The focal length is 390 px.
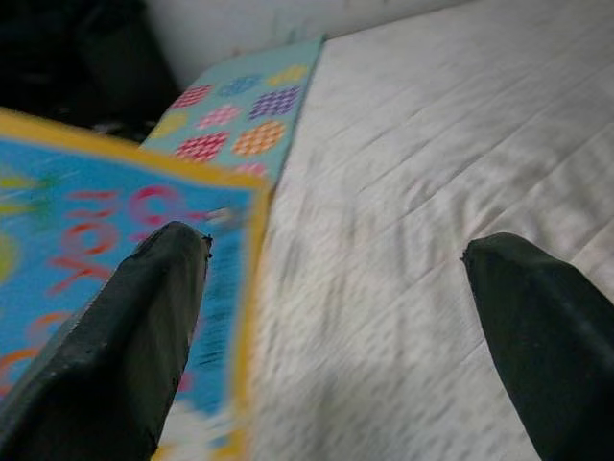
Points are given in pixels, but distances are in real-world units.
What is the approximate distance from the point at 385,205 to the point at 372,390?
266 millimetres

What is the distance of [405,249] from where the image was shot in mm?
479

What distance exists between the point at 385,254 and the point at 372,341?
0.120m

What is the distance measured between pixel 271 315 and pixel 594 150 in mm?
466

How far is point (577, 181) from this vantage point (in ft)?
1.572

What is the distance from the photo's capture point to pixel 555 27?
83.1cm

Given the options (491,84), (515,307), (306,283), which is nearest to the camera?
(515,307)

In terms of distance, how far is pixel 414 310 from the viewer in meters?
0.410

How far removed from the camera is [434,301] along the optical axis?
1.350 ft

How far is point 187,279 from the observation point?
0.085 meters

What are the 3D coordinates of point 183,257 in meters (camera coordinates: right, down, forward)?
(-0.025, 0.006, 0.081)

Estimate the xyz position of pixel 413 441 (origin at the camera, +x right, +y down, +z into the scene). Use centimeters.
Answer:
(8.7, 17.4, 31.9)

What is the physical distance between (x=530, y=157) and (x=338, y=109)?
0.400m

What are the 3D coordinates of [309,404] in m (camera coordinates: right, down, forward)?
(0.003, 0.166, 0.369)

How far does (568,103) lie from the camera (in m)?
0.608

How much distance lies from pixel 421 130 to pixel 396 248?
27.9cm

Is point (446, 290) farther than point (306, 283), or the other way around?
point (306, 283)

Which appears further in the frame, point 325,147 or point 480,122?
point 325,147

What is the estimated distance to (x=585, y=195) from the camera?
0.460 metres

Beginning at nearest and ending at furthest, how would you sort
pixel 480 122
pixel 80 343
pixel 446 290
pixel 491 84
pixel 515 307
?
1. pixel 80 343
2. pixel 515 307
3. pixel 446 290
4. pixel 480 122
5. pixel 491 84

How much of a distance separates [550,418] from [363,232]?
0.453 meters

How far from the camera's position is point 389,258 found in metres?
0.474

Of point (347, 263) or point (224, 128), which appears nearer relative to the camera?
point (347, 263)
